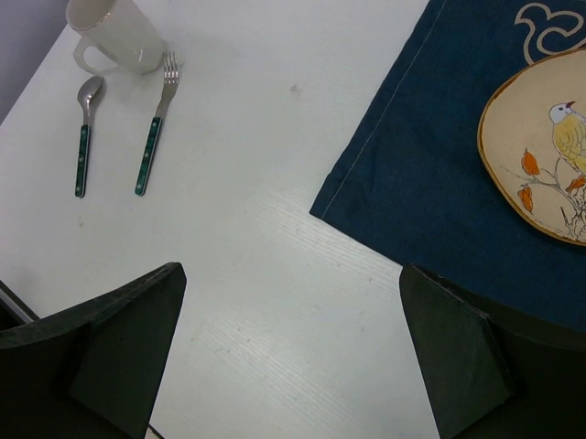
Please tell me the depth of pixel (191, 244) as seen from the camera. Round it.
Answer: About 45cm.
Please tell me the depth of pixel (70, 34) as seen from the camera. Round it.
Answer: About 63cm.
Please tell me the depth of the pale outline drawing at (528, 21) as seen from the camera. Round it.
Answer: About 40cm.
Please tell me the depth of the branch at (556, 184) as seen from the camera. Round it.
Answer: About 34cm.
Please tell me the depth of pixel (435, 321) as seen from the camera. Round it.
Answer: About 11cm.
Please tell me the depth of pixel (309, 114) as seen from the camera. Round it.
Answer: About 45cm.
